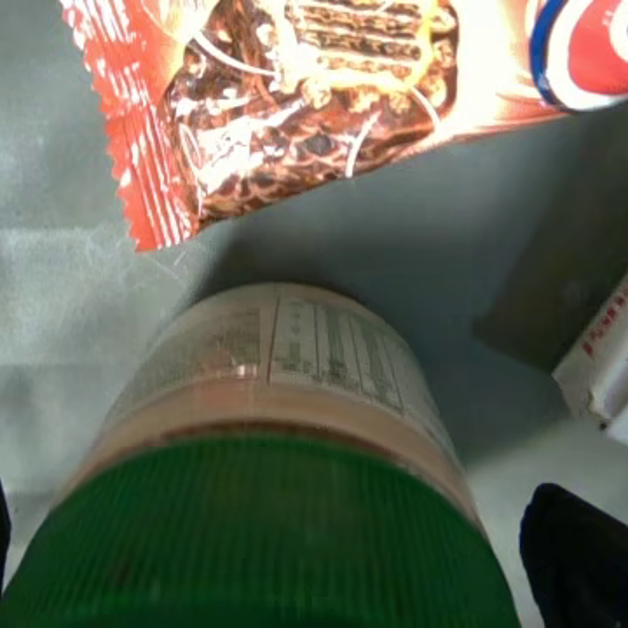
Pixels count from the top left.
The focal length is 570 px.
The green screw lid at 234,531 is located 45 mm from the end effector's fingertips.
